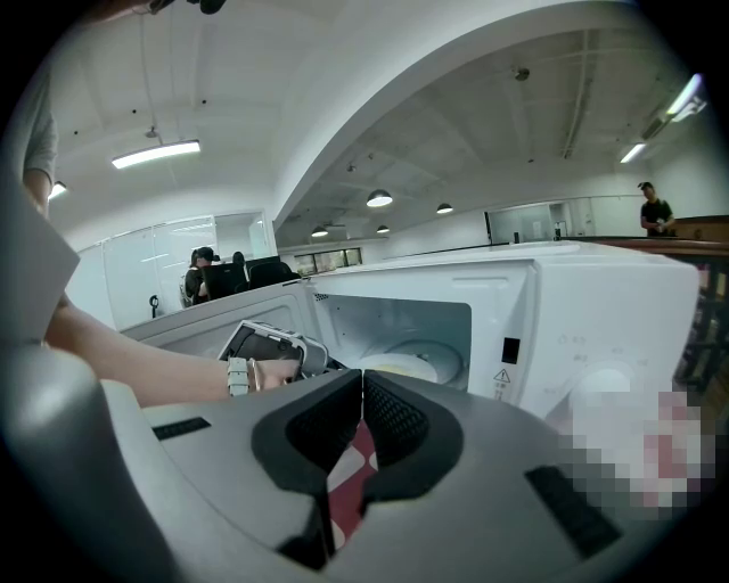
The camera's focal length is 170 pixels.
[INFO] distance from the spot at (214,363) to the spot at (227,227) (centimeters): 360.7
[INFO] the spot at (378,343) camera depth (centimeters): 42.6
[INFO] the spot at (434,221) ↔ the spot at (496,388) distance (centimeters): 661.3
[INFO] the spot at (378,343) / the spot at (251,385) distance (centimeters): 33.7
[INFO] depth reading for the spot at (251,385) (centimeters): 12.1
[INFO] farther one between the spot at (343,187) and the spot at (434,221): spot at (434,221)
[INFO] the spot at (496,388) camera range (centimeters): 11.3
